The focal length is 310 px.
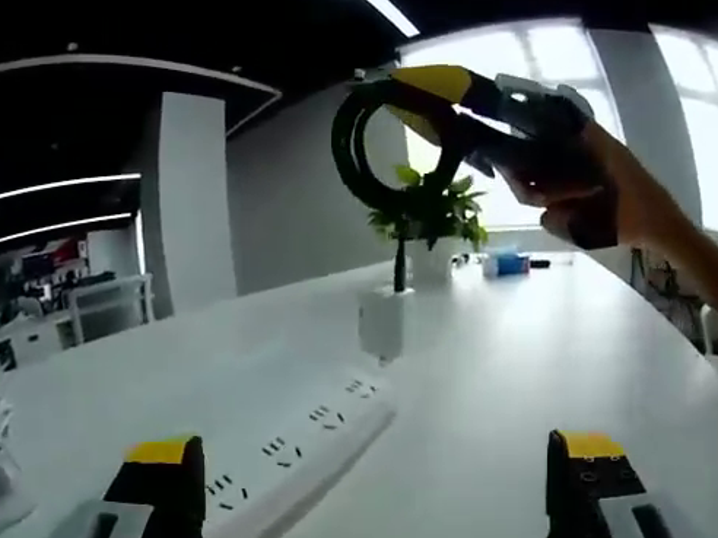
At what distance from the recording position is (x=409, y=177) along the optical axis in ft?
3.130

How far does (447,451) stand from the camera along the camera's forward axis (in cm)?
17.7

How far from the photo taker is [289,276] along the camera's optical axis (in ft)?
9.551

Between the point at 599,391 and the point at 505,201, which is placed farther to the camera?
the point at 505,201

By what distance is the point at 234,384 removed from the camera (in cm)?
31.4

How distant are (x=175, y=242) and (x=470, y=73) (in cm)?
274.8

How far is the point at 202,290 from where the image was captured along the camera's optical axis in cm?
256.6

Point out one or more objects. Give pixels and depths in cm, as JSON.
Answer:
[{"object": "power strip", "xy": [296, 461], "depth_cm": 15.3}]

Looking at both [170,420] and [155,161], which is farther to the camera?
[155,161]

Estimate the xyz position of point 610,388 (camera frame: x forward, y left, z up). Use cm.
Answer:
(19.6, -23.0, -10.3)

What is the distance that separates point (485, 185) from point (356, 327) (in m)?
1.956

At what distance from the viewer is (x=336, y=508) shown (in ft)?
0.449

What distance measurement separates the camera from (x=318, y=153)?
2612mm

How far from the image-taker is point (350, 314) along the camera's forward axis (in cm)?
59.2

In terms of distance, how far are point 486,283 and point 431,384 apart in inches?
21.73

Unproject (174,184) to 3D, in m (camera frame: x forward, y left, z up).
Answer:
(2.284, 1.607, 0.770)

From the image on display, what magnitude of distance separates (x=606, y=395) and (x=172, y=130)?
10.062 feet

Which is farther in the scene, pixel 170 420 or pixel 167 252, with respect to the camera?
pixel 167 252
